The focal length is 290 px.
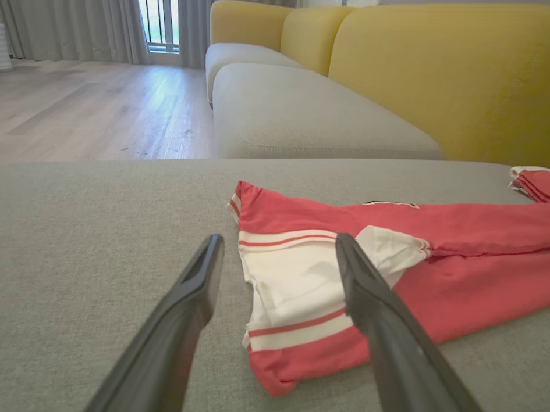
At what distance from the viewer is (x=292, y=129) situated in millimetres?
645

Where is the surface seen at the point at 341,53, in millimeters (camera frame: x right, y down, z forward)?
(328, -753, 1415)

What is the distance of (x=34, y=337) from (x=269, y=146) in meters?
0.503

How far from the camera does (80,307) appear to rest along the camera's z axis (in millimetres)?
187

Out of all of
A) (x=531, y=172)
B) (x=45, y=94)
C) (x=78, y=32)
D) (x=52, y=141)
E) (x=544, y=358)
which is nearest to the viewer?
(x=544, y=358)

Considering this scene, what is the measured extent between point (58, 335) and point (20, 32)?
3.997 meters

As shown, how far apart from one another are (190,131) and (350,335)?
156.9cm

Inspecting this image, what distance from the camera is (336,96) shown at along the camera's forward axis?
955 millimetres

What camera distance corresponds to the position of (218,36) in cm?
247.2

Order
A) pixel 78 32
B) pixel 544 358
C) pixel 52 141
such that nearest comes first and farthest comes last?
1. pixel 544 358
2. pixel 52 141
3. pixel 78 32

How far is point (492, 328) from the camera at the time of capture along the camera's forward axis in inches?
8.11

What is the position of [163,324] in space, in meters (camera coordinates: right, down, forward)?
(-0.026, 0.028, 0.065)

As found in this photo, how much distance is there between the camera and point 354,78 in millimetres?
1275

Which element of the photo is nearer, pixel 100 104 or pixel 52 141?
pixel 52 141

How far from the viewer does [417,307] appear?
202 mm

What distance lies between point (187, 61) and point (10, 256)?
359.2 cm

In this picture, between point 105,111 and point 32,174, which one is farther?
point 105,111

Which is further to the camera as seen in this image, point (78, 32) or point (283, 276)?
point (78, 32)

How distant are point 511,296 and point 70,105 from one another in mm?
2207

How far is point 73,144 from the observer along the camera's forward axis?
4.181ft

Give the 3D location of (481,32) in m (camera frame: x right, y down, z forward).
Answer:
(0.501, -0.423, 0.679)

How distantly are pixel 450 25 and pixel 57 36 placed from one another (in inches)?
144.39

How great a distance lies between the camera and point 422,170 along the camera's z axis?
450 mm
